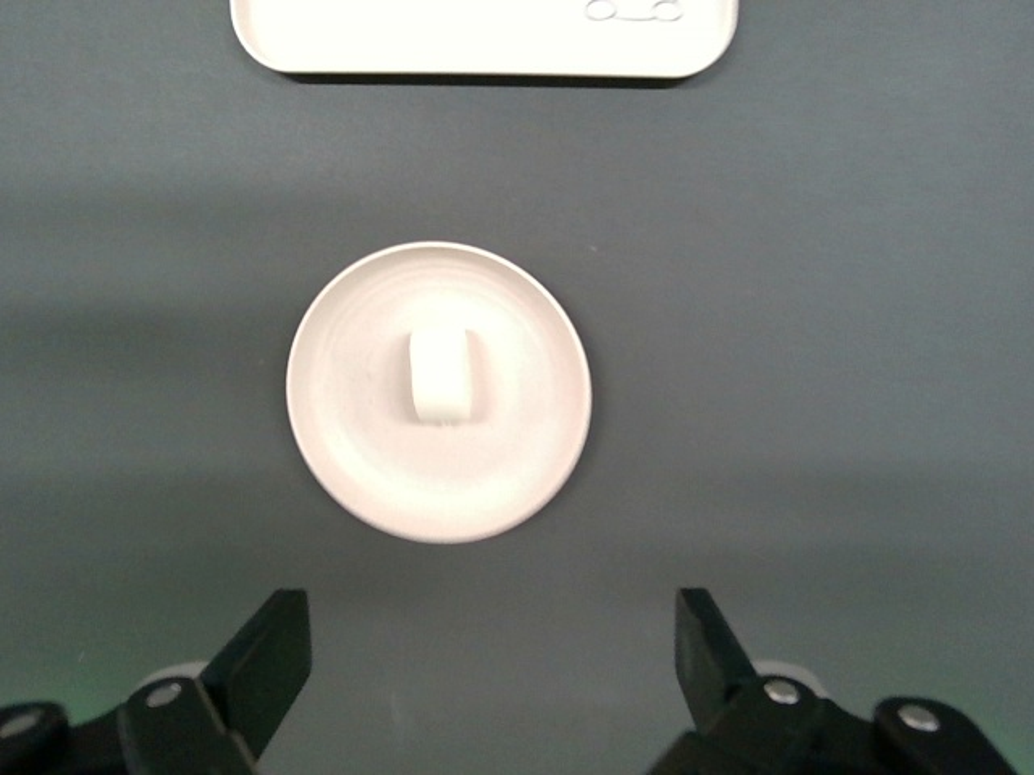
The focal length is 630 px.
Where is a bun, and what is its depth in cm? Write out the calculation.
Position in the image: (438, 375)
Edge pixels: (438, 327), (444, 424)
Size in pixels = √((444 - 438)² + (424 - 327)²) = 97 px
Actual size ≈ 6.2 cm
Distance = focal length × actual size / size in pixels = 630 × 6.2 / 97 = 40.3 cm
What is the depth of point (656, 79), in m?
0.390
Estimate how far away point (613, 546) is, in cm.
44.6
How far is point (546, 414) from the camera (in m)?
0.411
